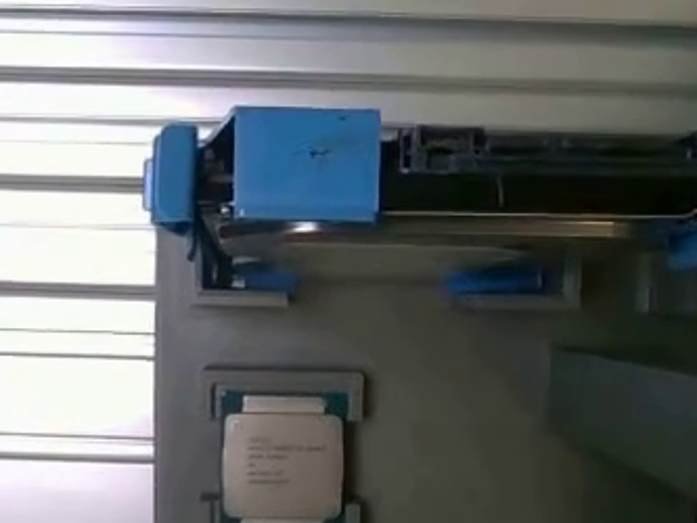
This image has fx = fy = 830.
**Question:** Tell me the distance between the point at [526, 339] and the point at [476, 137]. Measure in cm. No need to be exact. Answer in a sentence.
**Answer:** From the point at [526, 339] to the point at [476, 137] it is 16cm.

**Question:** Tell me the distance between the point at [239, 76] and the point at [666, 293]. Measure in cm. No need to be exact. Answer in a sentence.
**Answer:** From the point at [239, 76] to the point at [666, 293] it is 17cm.

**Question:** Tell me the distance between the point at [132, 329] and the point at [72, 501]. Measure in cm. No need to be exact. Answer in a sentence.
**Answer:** From the point at [132, 329] to the point at [72, 501] it is 7cm.

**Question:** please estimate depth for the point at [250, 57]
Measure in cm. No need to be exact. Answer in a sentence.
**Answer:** From the lens, the point at [250, 57] is about 31cm away.

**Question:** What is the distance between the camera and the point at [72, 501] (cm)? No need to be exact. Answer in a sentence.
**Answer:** The point at [72, 501] has a depth from the camera of 30cm.

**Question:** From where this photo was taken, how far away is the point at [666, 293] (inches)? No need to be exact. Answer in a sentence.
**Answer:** Along the camera's viewing axis, the point at [666, 293] is 12in out.

